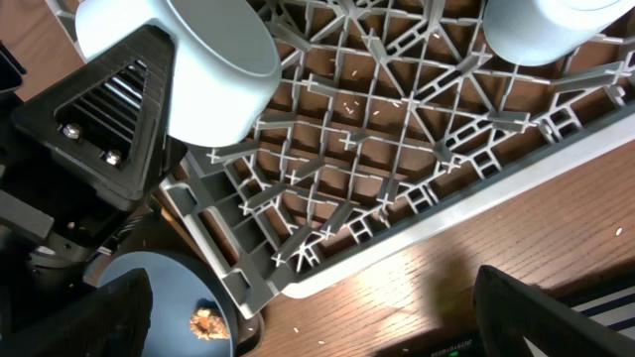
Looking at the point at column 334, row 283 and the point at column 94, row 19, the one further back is the point at column 334, row 283.
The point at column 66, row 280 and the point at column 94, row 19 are 156 mm apart.
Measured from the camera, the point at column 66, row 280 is 200 mm away.
